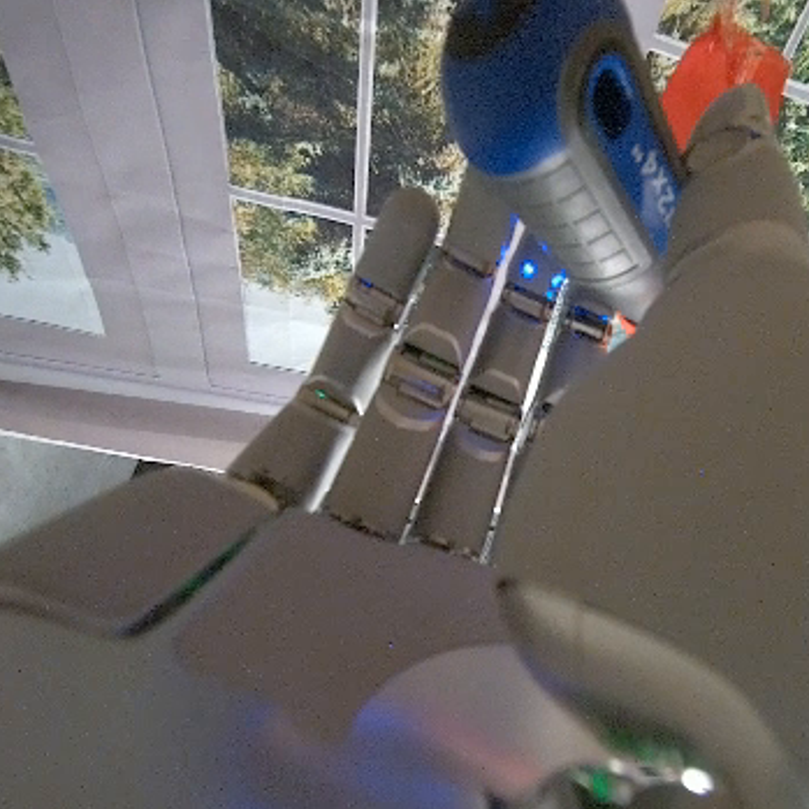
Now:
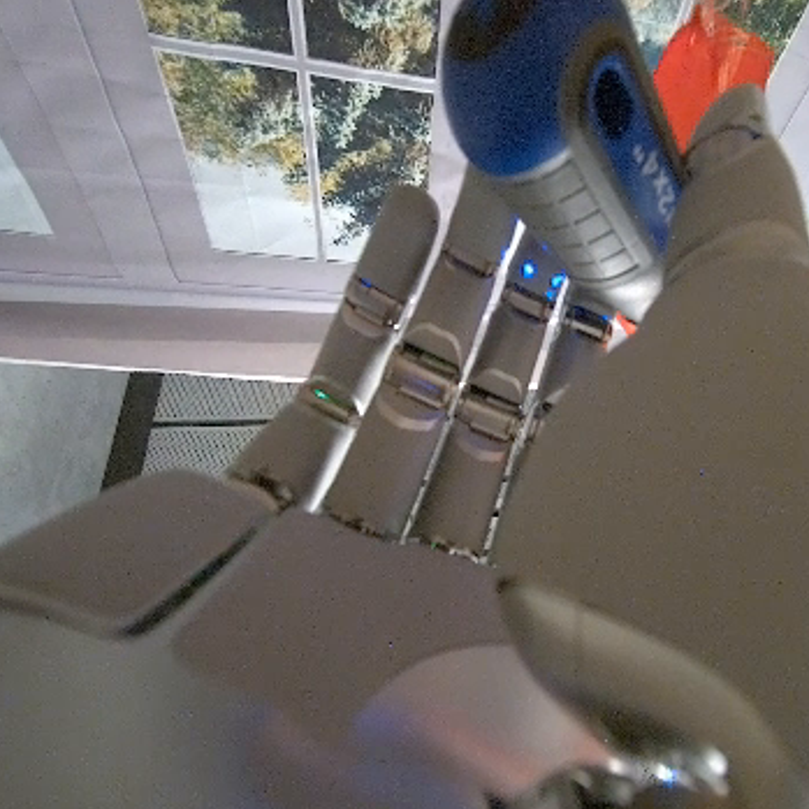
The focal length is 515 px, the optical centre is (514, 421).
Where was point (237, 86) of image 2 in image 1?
[298, 231]
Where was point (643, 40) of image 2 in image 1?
hidden
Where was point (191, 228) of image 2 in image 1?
[232, 341]
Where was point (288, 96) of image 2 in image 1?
[343, 243]
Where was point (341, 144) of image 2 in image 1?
hidden
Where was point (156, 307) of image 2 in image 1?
[185, 405]
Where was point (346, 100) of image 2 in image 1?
hidden
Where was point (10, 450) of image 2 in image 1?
[12, 517]
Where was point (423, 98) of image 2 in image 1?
hidden
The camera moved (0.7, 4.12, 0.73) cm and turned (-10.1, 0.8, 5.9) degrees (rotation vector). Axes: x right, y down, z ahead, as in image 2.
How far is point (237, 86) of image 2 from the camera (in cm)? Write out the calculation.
Match in image 1: (298, 231)
Lens distortion: small, but non-square pixels can throw off triangulation
Depth: about 45.9 cm
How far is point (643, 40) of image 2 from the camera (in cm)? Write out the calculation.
Match in image 1: hidden, so can't triangulate
Depth: about 47.8 cm
